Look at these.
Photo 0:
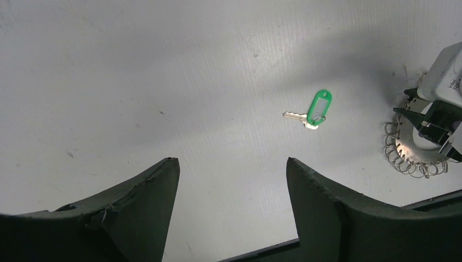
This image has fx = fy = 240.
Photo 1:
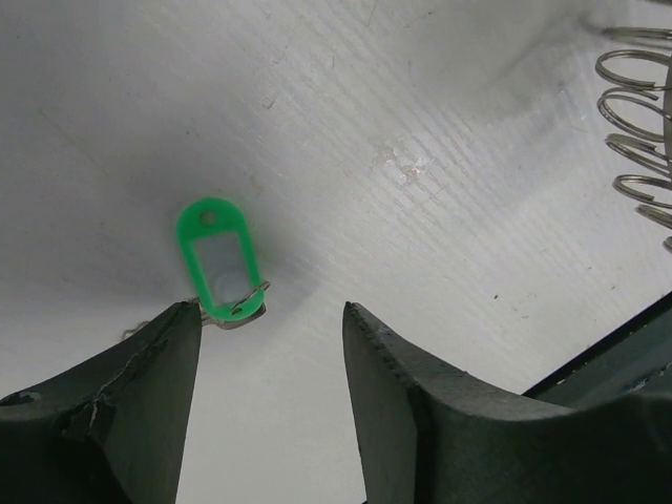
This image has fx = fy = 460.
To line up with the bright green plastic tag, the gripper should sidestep left.
